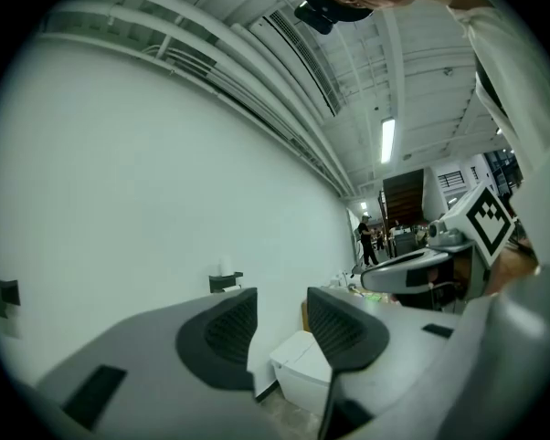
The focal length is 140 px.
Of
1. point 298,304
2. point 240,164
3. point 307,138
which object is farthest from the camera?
point 307,138

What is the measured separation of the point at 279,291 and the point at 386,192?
4.00 metres

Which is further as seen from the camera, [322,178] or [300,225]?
[322,178]

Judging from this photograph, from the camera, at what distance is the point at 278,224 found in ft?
3.95

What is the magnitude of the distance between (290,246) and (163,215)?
1.03 m

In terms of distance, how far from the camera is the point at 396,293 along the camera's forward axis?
11.4 cm

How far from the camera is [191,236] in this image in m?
0.62

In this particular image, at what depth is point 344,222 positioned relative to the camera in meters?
3.56

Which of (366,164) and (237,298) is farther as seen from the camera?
(366,164)

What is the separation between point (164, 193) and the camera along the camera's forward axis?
560mm

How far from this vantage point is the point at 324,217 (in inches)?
88.07

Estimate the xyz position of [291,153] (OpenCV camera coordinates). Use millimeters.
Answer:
(226, -912, 1780)

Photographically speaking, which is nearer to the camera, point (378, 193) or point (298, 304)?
point (298, 304)

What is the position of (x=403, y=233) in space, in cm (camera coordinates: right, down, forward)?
(308.4, 30.9, 256.5)

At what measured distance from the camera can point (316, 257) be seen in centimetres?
165.9

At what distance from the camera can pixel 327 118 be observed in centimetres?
130.0

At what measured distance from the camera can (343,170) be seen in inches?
87.48

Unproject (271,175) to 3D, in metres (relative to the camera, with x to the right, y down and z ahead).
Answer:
(-0.032, -0.426, 1.290)

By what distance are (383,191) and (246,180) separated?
4109mm

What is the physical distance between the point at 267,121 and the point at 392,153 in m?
2.45

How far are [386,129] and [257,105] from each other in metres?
1.55

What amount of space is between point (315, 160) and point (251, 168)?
1.33 meters

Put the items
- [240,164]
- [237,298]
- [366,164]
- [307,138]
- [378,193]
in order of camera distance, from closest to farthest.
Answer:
1. [237,298]
2. [240,164]
3. [307,138]
4. [366,164]
5. [378,193]
